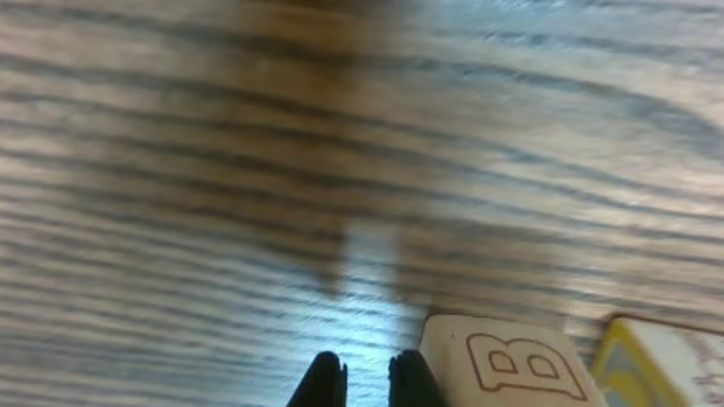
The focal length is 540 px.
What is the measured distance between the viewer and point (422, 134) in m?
0.098

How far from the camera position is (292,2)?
0.090m

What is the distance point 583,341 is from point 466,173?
0.047 m

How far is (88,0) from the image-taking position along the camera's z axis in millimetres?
90

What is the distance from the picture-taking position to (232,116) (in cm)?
9.7

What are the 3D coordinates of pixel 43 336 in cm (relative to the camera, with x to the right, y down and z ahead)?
(-6.8, 2.9, 11.4)

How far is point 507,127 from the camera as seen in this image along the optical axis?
0.098 meters

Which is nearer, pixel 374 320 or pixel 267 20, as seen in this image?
pixel 267 20

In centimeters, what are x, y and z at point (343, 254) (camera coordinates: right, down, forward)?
(-0.4, 1.0, 10.7)

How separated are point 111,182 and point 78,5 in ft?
0.105

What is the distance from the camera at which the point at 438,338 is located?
105 millimetres

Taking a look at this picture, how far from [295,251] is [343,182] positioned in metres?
0.017

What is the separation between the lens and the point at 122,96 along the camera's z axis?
0.096 meters

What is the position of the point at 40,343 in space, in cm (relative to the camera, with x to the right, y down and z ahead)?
(-6.9, 3.0, 11.5)

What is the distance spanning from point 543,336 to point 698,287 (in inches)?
1.33

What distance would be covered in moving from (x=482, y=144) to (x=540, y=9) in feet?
0.082

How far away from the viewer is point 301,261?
0.353 feet

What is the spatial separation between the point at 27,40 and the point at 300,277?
6.6 cm

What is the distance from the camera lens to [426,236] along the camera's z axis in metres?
0.106
